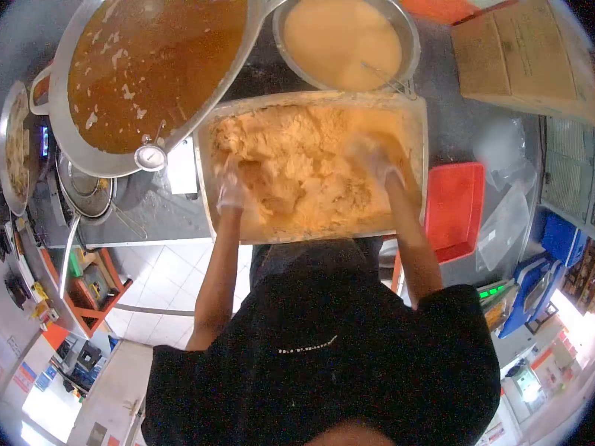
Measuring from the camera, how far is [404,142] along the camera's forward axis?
53.0 centimetres

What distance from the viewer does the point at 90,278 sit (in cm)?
129.2

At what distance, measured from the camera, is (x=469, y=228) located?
0.688m

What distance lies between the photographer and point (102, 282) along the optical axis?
4.606ft

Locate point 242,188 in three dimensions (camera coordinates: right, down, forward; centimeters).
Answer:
(-11.3, -7.1, 45.8)

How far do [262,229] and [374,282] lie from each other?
11.93 inches

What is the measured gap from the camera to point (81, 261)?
1.171m

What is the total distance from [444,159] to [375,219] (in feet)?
1.054

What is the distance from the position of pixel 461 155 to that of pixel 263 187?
0.645 metres

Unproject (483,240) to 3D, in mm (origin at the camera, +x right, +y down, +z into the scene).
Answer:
(786, 79, 728)

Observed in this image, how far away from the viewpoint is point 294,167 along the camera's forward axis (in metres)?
0.528

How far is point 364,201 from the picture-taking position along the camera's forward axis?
23.72 inches

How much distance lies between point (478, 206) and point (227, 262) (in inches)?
34.43

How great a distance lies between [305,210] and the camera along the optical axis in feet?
1.950

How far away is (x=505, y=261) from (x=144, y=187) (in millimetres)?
1582

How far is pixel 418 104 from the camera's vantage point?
0.425m

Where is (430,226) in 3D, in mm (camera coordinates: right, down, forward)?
(422, 11, 636)

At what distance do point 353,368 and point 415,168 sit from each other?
0.463 metres
